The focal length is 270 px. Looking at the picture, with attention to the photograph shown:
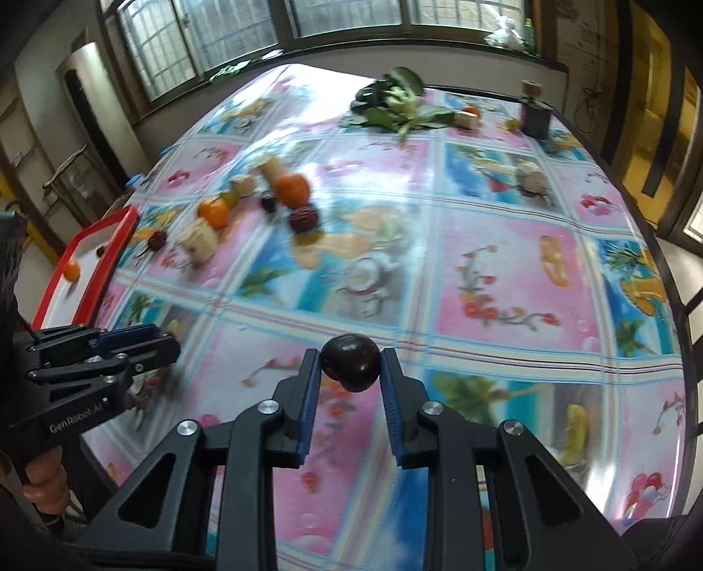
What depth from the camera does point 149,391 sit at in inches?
6.27

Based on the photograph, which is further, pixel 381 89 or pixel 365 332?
pixel 381 89

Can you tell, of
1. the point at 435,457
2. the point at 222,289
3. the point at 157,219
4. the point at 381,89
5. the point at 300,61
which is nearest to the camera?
the point at 435,457

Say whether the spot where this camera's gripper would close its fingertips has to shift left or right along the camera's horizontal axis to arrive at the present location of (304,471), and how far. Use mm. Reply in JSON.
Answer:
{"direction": "left", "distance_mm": 25}

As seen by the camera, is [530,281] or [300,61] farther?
[300,61]

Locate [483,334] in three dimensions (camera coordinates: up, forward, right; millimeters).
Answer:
(-28, 150, 83)

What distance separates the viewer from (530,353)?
0.136m

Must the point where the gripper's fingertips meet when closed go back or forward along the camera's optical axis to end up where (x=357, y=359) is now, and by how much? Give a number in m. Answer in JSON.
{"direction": "back", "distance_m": 0.018}

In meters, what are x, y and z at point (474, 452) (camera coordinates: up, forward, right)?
(-0.048, 0.063, 0.037)

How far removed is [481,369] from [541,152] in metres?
0.333

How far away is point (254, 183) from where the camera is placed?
281 millimetres

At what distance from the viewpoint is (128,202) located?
0.354 meters

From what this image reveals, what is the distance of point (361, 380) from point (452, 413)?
0.149 ft

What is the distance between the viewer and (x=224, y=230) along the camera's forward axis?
254 mm

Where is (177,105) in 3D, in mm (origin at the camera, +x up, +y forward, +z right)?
(1179, 1169, -1095)

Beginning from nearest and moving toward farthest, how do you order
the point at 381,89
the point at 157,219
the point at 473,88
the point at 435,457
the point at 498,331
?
the point at 435,457 → the point at 498,331 → the point at 157,219 → the point at 381,89 → the point at 473,88

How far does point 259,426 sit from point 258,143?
0.433m

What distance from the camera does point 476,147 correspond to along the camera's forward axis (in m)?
0.284

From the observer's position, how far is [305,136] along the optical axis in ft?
1.194

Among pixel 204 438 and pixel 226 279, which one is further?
pixel 226 279

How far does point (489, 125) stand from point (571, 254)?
282 millimetres

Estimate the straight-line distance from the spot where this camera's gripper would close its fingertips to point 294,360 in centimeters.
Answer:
4.9

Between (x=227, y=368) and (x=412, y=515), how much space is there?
146mm

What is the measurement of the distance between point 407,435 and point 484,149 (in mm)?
344

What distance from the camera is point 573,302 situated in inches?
5.77

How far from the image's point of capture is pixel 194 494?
4.6 cm

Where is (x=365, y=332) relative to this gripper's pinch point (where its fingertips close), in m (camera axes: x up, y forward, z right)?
(0.010, 0.037, 0.010)
